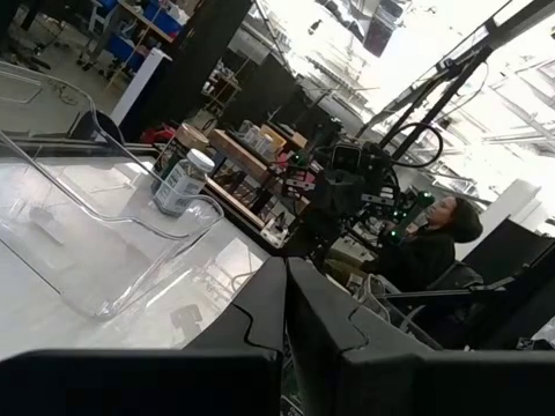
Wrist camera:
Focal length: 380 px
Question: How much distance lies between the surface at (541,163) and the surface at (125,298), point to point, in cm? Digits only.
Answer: 511.3

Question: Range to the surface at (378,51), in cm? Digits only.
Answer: 432.9

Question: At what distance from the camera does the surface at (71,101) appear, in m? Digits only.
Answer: 0.463

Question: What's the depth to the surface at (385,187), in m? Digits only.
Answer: 0.619

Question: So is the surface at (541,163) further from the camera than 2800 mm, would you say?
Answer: yes

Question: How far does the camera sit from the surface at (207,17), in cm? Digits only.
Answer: 325.1

